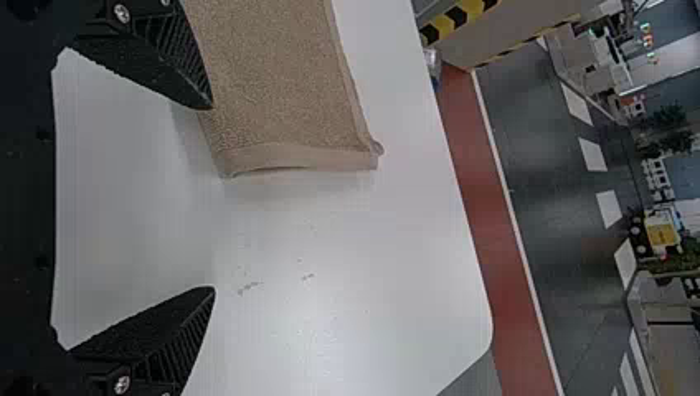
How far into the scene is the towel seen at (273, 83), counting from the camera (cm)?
About 28.3cm.
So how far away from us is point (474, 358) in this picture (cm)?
About 39.3cm.
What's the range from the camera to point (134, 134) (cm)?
About 21.1cm.
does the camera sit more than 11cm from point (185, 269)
Yes.
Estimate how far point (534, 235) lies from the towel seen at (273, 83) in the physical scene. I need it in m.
About 3.201m.
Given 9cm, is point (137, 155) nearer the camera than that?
No.
